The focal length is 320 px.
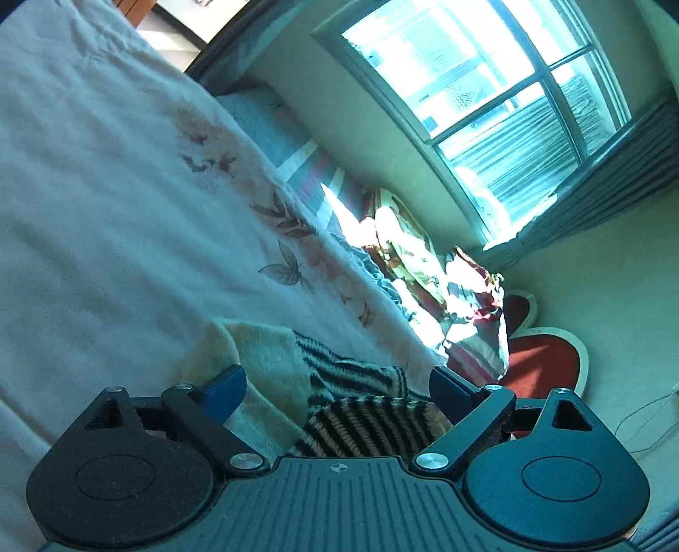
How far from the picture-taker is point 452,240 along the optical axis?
1887 mm

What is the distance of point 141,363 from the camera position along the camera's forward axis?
0.369 feet

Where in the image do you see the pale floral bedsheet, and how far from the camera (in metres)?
(106, 221), 0.127 metres

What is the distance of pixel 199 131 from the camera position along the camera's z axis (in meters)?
0.219

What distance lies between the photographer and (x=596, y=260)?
157.8 cm

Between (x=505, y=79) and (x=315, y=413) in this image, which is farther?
(x=505, y=79)

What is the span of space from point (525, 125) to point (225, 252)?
2.034 metres

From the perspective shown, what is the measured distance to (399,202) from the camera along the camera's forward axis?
1657 mm

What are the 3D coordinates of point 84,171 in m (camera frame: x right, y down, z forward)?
(-0.141, -0.067, 0.123)

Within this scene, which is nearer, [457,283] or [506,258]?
[457,283]

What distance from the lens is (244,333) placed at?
0.517 ft

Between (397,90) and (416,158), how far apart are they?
1.406 ft

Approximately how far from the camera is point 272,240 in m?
0.239

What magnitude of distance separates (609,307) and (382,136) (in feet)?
5.436

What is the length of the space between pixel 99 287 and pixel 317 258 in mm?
185

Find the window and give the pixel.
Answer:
[488, 98]

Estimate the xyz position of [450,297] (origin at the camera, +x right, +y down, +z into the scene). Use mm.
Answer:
(537, 18, 1479)

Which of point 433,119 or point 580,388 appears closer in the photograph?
point 580,388

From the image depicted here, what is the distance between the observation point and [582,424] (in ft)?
0.219

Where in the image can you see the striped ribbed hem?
[365, 428]
